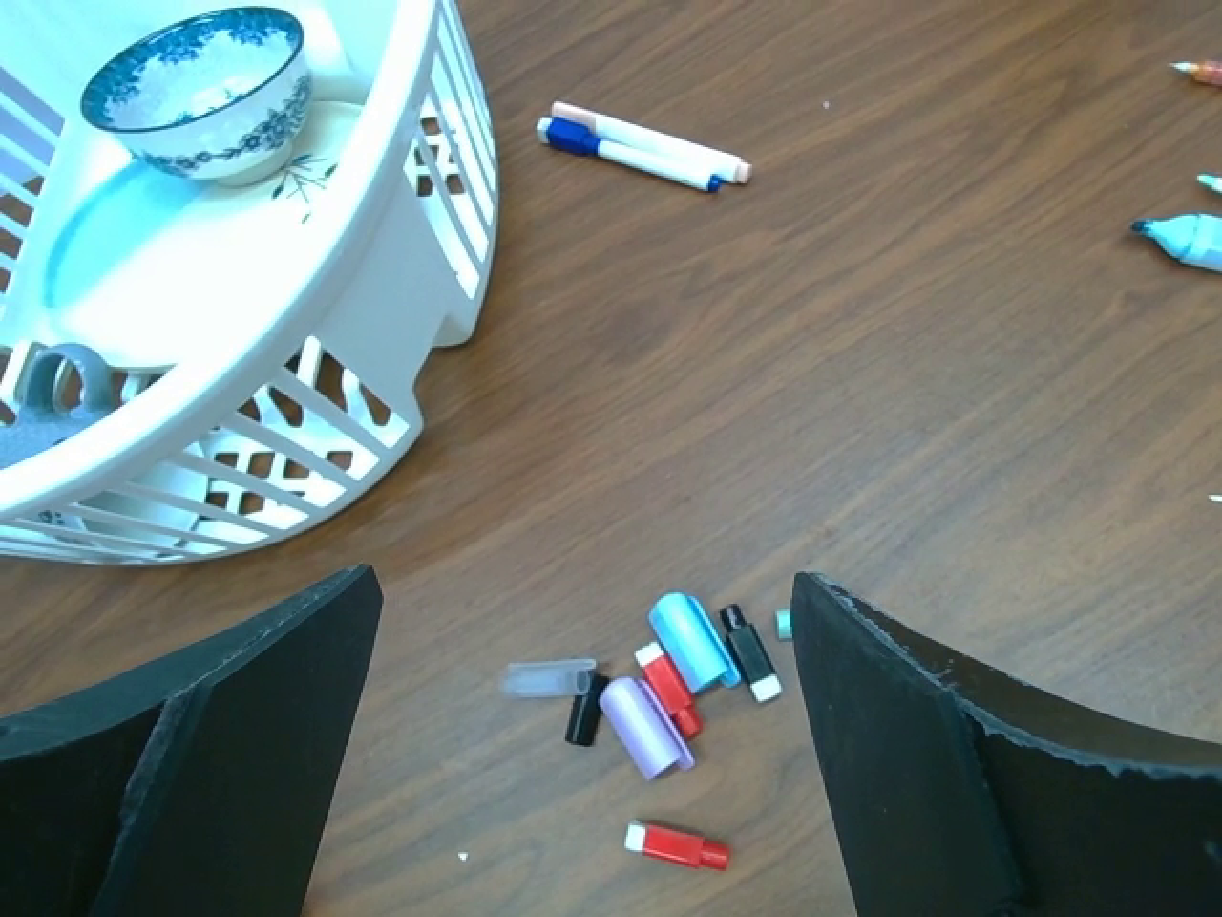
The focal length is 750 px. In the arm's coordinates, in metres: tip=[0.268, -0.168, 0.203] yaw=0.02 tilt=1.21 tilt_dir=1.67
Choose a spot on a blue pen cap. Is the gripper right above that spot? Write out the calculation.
Blue pen cap: pixel (684, 631)
Going straight down, the gripper lands at: (678, 670)
Error right in the picture ≈ 0.002 m
Error up in the picture ≈ 0.015 m
Picture right, in the arm's axes = (cos(yaw), sin(yaw)) = (cos(0.02), sin(0.02)) = (1.000, 0.020)
Picture up, in the arm's axes = (-sin(yaw), cos(yaw)) = (-0.020, 1.000)
Move = error right × picture right + error up × picture up = 0.002 × (1.000, 0.020) + 0.015 × (-0.020, 1.000) = (0.002, 0.015) m
Target = tip + move = (0.268, -0.168) + (0.002, 0.015) = (0.270, -0.153) m
Length of the move = √(0.002² + 0.015²) = 0.015 m
Lined up (within 0.02 m)? 0.015 < 0.02, so yes
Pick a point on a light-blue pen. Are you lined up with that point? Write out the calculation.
Light-blue pen: pixel (1190, 237)
Going straight down, the gripper lands at: (678, 670)
Error right in the picture ≈ 0.237 m
Error up in the picture ≈ 0.185 m
Picture right, in the arm's axes = (cos(yaw), sin(yaw)) = (cos(0.02), sin(0.02)) = (1.000, 0.020)
Picture up, in the arm's axes = (-sin(yaw), cos(yaw)) = (-0.020, 1.000)
Move = error right × picture right + error up × picture up = 0.237 × (1.000, 0.020) + 0.185 × (-0.020, 1.000) = (0.233, 0.190) m
Target = tip + move = (0.268, -0.168) + (0.233, 0.190) = (0.501, 0.022) m
Length of the move = √(0.233² + 0.190²) = 0.301 m
Lined up (within 0.02 m)? 0.301 ≥ 0.02, so no
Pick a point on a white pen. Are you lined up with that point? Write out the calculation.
White pen: pixel (728, 167)
Going straight down, the gripper lands at: (678, 670)
Error right in the picture ≈ 0.032 m
Error up in the picture ≈ 0.255 m
Picture right, in the arm's axes = (cos(yaw), sin(yaw)) = (cos(0.02), sin(0.02)) = (1.000, 0.020)
Picture up, in the arm's axes = (-sin(yaw), cos(yaw)) = (-0.020, 1.000)
Move = error right × picture right + error up × picture up = 0.032 × (1.000, 0.020) + 0.255 × (-0.020, 1.000) = (0.027, 0.256) m
Target = tip + move = (0.268, -0.168) + (0.027, 0.256) = (0.295, 0.088) m
Length of the move = √(0.027² + 0.256²) = 0.257 m
Lined up (within 0.02 m)? 0.257 ≥ 0.02, so no
